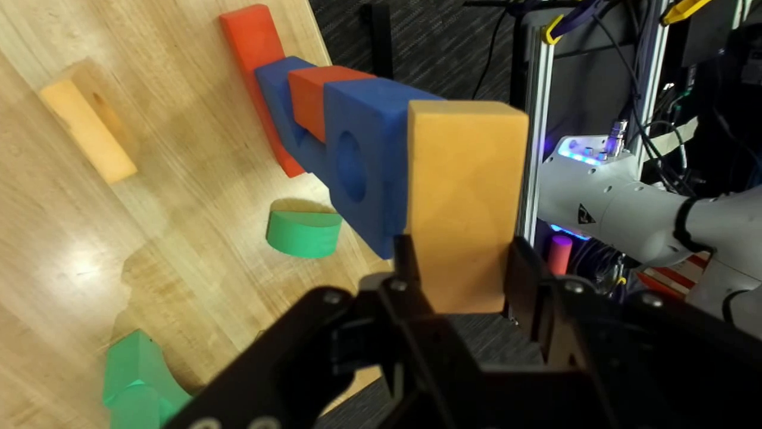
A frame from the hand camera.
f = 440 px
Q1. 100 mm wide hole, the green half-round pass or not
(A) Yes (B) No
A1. (A) Yes

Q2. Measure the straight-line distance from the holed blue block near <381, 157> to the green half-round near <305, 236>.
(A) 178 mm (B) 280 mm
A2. (B) 280 mm

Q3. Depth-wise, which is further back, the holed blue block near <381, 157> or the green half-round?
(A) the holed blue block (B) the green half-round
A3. (B) the green half-round

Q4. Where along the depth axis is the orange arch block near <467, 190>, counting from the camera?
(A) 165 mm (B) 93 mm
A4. (A) 165 mm

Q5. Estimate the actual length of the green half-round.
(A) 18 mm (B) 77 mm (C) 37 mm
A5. (B) 77 mm

